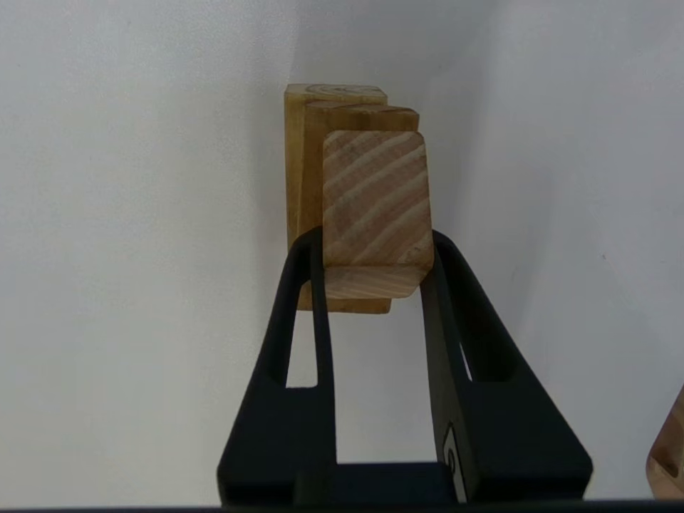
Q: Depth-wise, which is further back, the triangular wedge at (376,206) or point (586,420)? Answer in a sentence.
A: Of the two, the triangular wedge at (376,206) and point (586,420), the farther is point (586,420).
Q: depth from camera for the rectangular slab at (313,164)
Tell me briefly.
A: The rectangular slab at (313,164) sits 12.0 cm from the camera.
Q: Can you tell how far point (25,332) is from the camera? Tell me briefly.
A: Looking through the camera, point (25,332) is about 18.5 cm away.
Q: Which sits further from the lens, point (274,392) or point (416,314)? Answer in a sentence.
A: Out of point (416,314) and point (274,392), the one further from the camera is point (416,314).
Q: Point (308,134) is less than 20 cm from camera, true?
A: yes
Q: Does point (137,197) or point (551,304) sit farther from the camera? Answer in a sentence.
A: Checking point (137,197) against point (551,304), the farther from the camera turns out to be point (551,304).
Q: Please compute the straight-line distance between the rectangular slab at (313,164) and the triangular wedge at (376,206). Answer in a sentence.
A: The triangular wedge at (376,206) lies at a distance from the rectangular slab at (313,164) of about 2.3 cm.
